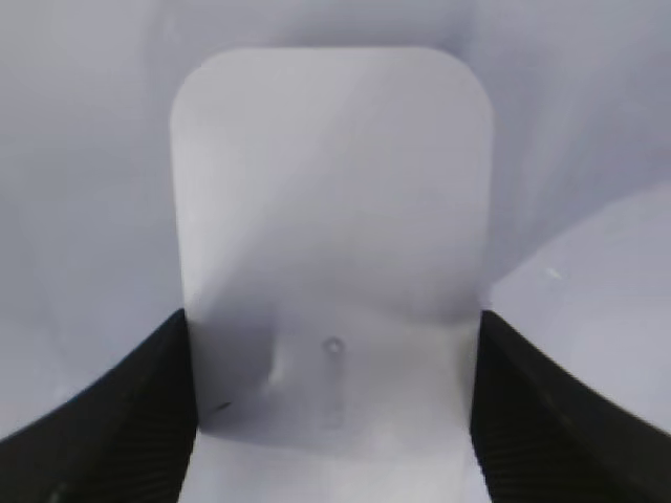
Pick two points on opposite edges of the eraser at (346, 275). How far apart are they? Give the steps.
Actual size ≈ 6.1 cm
Opposite edges: (181, 275), (479, 275)
Size in the image = 479 − 181 = 298 px
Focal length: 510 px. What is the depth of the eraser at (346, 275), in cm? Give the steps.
Depth = focal length × actual size / size in the image = 510 × 6.1 / 298 = 10.4 cm
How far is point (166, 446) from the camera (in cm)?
9.3
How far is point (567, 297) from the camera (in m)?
0.168
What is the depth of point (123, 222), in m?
0.144
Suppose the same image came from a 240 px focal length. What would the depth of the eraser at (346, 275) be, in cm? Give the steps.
Depth = focal length × actual size / size in the image = 240 × 6.1 / 298 = 4.9 cm
